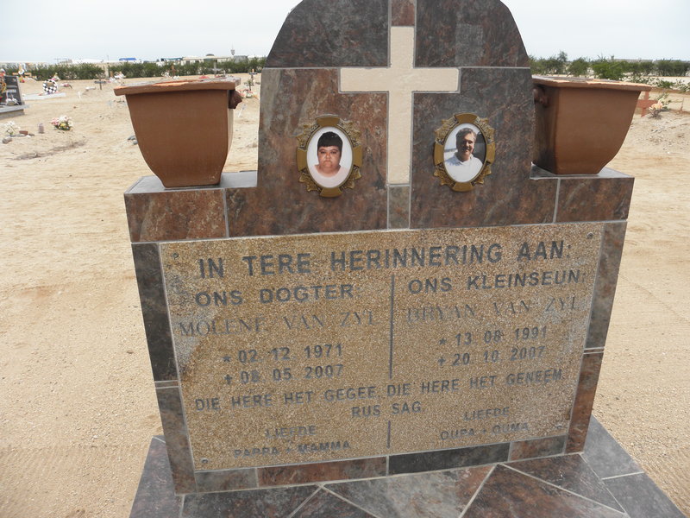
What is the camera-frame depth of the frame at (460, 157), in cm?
107.3
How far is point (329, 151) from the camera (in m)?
1.03
